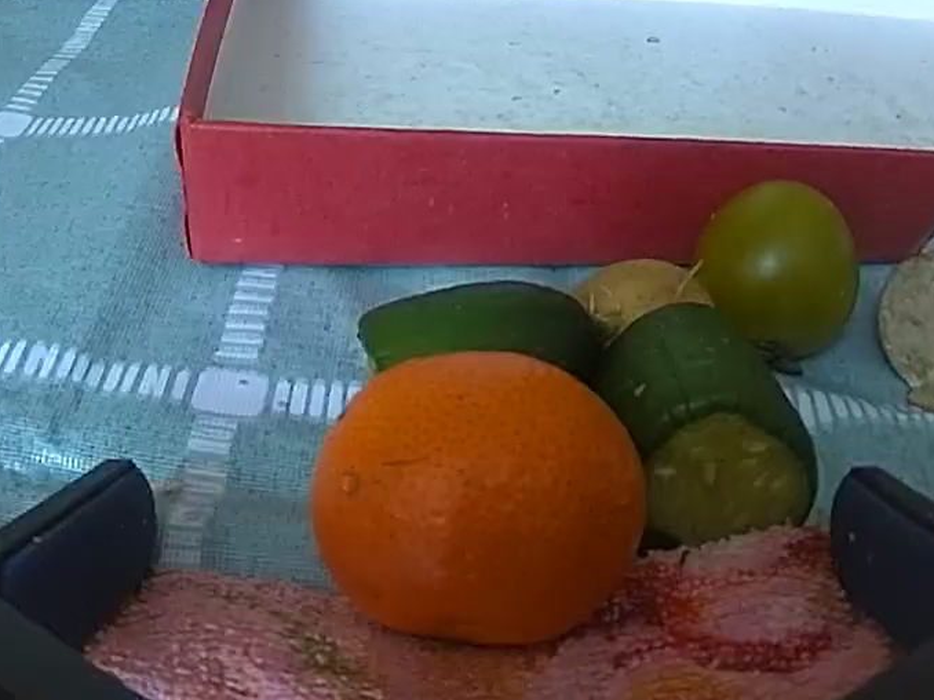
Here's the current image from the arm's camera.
> If a laser pointer's dot moved from the green round fruit located at (779, 259) to the large orange located at (480, 489) on a screen displaying this picture, would it travel right or left?
left
> With the photo rotated by two full turns, is the green round fruit located at (779, 259) to the right or left of the large orange located at (480, 489)?
right
> With depth measured from the camera, does `depth(the large orange located at (480, 489)) < depth(the green round fruit located at (779, 259))` hold?
yes
